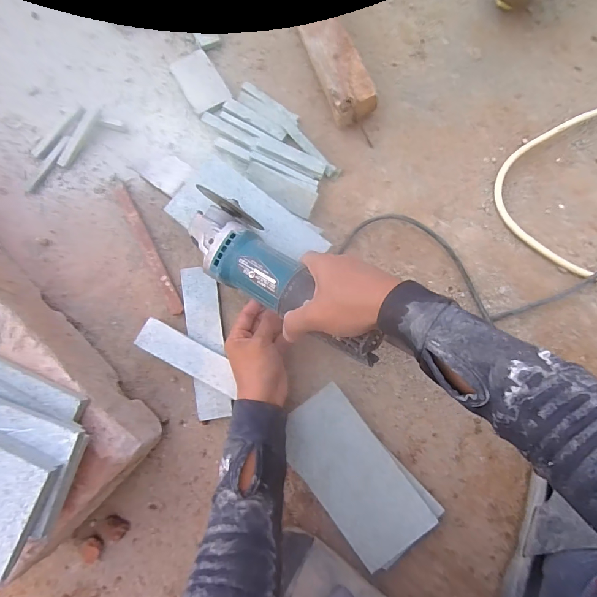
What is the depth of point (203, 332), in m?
0.475
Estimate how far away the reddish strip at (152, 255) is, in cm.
51.0
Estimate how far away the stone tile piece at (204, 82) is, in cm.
54.4
